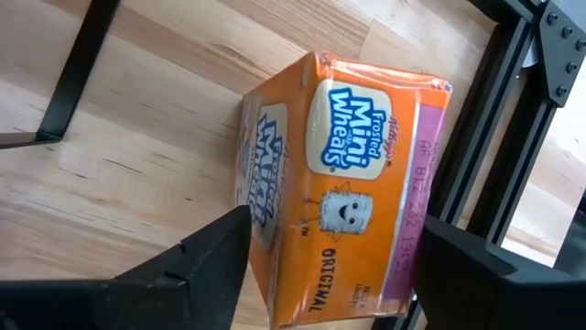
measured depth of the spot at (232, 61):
17.7 cm.
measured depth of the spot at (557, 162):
27.7 cm.
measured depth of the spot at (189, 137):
17.5 cm.
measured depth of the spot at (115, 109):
16.1 cm.
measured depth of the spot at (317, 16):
19.0 cm.
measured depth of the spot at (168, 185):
17.5 cm.
